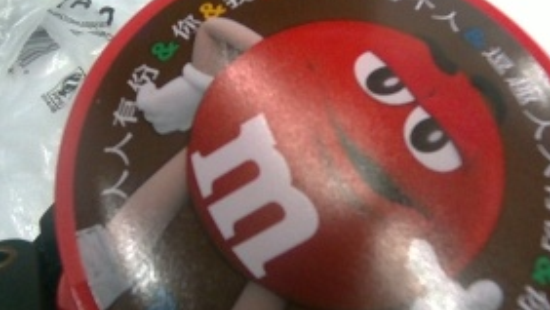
What distance is the red lid at pixel [330, 162] from the camera at? Reply in plain English.
Answer:
About 4.5 cm.
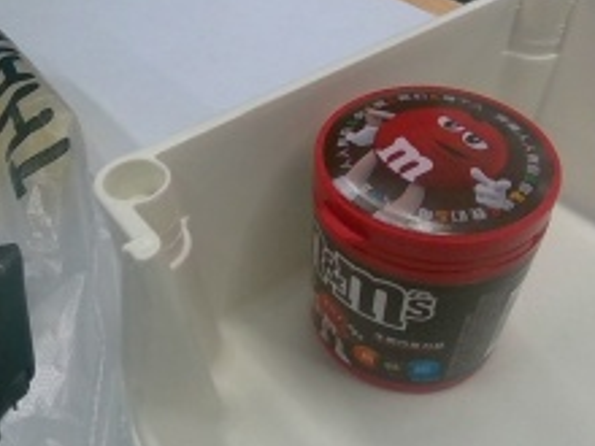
What distance is the point at [41, 139] from the camera at? Reply in plain English.
Answer:
About 20.5 cm.
